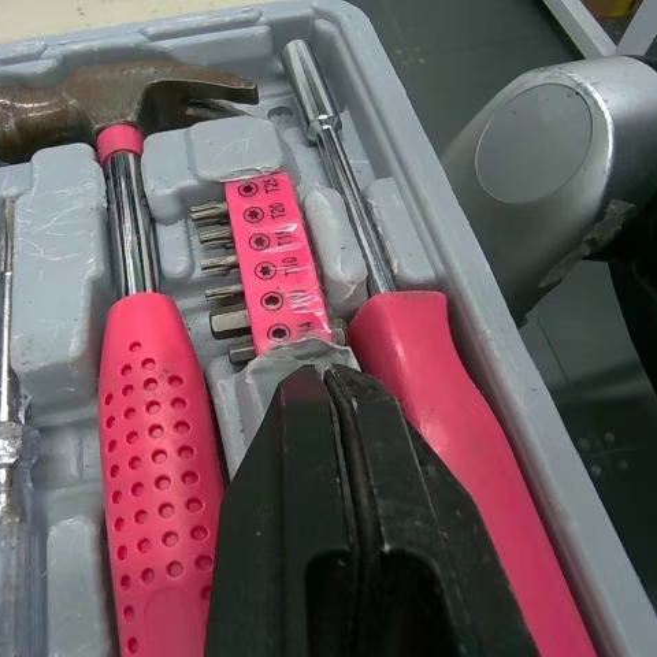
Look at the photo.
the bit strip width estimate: 0.016 m
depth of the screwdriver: 0.098 m
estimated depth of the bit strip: 0.116 m
